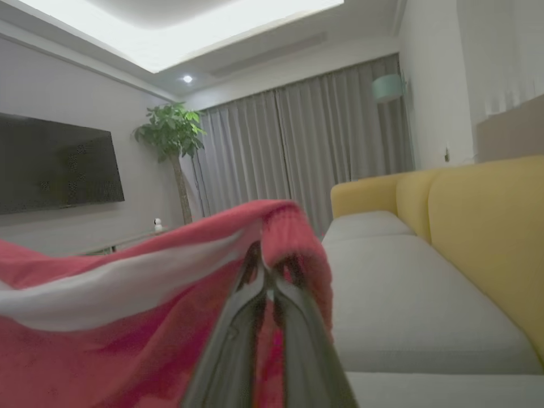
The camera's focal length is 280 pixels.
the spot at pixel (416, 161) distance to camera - 321 cm
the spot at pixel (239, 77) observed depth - 386 cm
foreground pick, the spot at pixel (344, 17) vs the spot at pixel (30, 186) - The spot at pixel (30, 186)
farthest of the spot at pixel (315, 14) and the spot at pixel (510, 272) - The spot at pixel (315, 14)
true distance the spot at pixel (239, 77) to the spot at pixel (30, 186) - 279 cm
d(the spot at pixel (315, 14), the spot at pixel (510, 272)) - 305 cm
